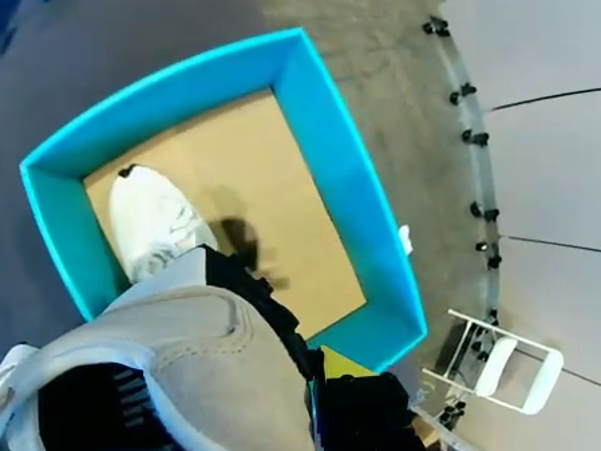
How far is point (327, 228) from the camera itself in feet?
1.305

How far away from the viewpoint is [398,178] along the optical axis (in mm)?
1371

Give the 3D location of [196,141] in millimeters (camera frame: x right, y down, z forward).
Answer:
(-133, -110, 334)

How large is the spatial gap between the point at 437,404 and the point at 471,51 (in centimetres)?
254.8

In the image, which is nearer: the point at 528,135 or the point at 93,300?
the point at 93,300

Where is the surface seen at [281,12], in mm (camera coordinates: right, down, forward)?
(-93, -1081, 1127)

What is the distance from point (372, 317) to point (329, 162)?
0.225 meters

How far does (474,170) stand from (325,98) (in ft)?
5.738

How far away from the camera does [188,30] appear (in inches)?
12.56

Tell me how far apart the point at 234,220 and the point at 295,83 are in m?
0.185

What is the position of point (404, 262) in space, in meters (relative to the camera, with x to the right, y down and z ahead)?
(0.110, 0.038, 0.282)

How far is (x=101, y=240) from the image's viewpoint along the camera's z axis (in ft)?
0.935

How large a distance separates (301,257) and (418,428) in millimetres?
1226

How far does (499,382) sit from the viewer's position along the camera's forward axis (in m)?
1.541

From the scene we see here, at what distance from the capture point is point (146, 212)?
257mm

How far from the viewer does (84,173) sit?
27.5 centimetres

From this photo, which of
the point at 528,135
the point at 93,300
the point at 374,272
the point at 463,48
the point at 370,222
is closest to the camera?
the point at 93,300

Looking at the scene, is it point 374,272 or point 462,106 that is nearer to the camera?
point 374,272

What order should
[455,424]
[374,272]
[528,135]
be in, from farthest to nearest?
[455,424] > [528,135] > [374,272]

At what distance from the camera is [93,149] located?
23.6 cm

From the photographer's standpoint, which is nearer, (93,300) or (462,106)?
(93,300)

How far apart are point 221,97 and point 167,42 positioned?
0.467 feet

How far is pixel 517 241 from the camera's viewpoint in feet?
4.675
